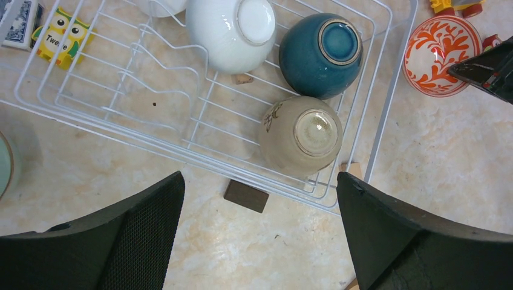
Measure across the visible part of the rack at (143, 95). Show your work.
Actual size ≈ 46.8 cm
Edge pixels: (16, 106), (389, 106)
Size in pixels = 389 - 16 = 373 px
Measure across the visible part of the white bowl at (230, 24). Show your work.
Actual size ≈ 10.1 cm
Edge pixels: (189, 37), (275, 37)
Size in pixels = 275 - 189 = 86 px
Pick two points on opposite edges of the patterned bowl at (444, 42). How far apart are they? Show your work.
Actual size ≈ 11.8 cm
Edge pixels: (426, 93), (457, 16)
Size in pixels = √((457 - 426)² + (93 - 16)²) = 83 px
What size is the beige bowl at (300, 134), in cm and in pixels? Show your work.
Actual size ≈ 10.8 cm
Edge pixels: (262, 150), (340, 121)
Size in pixels = √((340 - 262)² + (150 - 121)²) = 83 px
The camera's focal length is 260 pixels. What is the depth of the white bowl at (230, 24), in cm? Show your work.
Distance = focal length · actual size / size in pixels = 260 · 10.1 / 86 = 30.5 cm
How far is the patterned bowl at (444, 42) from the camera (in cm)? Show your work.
Distance = focal length · actual size / size in pixels = 260 · 11.8 / 83 = 37.0 cm
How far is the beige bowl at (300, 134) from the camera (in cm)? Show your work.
Distance = focal length · actual size / size in pixels = 260 · 10.8 / 83 = 33.8 cm
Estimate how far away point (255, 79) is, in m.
0.403
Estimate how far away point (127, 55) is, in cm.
36.6
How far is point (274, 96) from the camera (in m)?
0.408
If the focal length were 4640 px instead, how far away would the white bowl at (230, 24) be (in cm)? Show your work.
Distance = focal length · actual size / size in pixels = 4640 · 10.1 / 86 = 544.9 cm
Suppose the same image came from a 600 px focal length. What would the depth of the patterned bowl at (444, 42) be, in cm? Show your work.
Distance = focal length · actual size / size in pixels = 600 · 11.8 / 83 = 85.3 cm
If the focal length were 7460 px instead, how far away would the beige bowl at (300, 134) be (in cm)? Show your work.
Distance = focal length · actual size / size in pixels = 7460 · 10.8 / 83 = 970.7 cm
